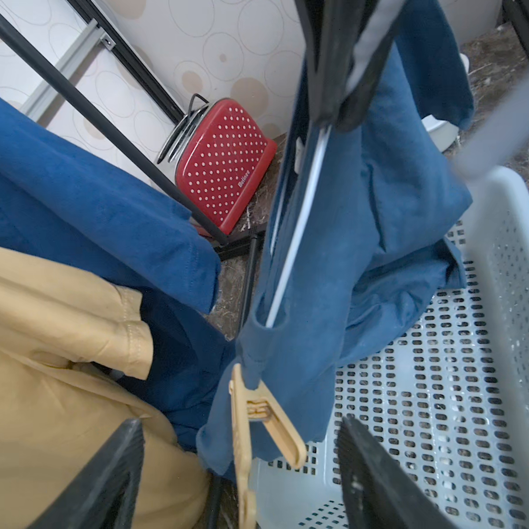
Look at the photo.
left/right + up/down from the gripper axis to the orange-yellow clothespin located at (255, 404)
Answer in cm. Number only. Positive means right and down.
(0.7, 3.8)
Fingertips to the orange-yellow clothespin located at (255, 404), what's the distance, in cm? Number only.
5.5
